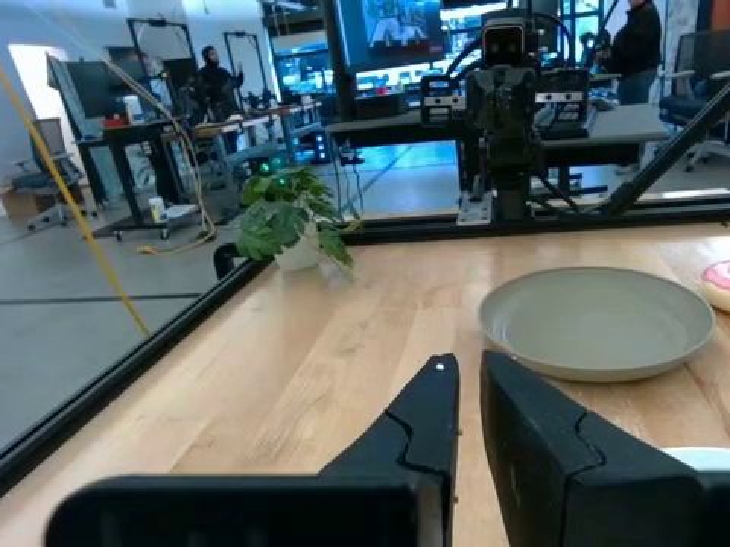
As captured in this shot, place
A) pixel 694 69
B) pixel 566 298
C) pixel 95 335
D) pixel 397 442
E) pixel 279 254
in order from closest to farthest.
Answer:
pixel 397 442, pixel 566 298, pixel 279 254, pixel 95 335, pixel 694 69

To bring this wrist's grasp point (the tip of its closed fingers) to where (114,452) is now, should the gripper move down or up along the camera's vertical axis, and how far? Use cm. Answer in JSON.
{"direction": "down", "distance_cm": 11.8}

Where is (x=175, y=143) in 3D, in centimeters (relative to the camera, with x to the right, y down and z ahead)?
(-155.9, -108.1, 428.1)

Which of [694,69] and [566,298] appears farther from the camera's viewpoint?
[694,69]

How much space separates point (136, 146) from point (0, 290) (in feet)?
4.915

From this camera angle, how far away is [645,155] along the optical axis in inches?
40.90

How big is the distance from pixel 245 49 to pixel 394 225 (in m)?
4.566

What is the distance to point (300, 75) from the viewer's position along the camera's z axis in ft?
15.714

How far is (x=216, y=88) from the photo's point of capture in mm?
4371

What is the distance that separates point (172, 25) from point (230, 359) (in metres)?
4.808

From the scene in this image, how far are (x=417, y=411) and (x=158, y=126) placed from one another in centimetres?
448.4

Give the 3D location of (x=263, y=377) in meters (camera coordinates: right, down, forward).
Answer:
(-0.091, 0.096, 0.464)

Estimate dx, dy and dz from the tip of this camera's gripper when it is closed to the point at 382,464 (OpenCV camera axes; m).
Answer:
(-0.020, 0.003, -0.048)

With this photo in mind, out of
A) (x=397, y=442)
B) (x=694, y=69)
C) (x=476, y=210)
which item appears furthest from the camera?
(x=694, y=69)

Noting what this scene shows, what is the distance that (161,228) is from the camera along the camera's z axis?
4.259 metres

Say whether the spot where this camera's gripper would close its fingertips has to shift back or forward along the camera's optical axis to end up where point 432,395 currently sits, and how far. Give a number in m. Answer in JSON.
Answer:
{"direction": "back", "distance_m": 0.027}

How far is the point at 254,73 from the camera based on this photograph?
15.741 feet

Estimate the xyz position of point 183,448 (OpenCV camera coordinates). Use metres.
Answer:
(-0.137, 0.134, 0.387)

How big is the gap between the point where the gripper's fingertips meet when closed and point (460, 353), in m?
0.346

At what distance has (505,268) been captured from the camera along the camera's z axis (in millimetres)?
607

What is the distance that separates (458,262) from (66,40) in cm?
512.5

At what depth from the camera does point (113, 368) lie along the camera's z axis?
1.617 ft

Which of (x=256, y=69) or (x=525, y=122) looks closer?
(x=525, y=122)

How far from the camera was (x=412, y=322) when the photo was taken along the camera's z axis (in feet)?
1.695

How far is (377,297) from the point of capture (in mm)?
590

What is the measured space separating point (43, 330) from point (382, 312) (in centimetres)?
296.7
